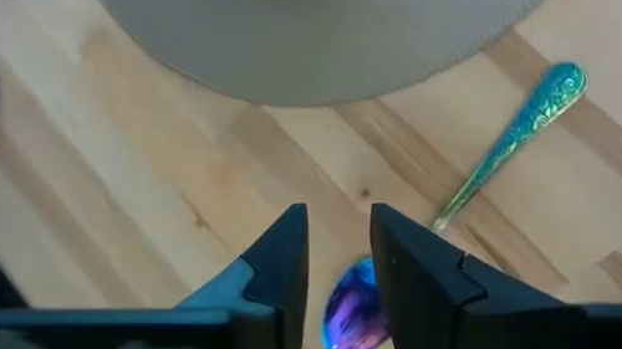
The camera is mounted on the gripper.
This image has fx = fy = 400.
- depth of the surface at (554, 90)
- 204 mm
- Could you tell me how far apart the surface at (166, 209) and the spoon seen at (460, 201) really are?
- 197 mm
- Find the depth of the spoon seen at (460, 201).
- 227 mm
- Which object has the greater depth, the surface at (397, 250) or the surface at (166, 209)?
- The surface at (166, 209)
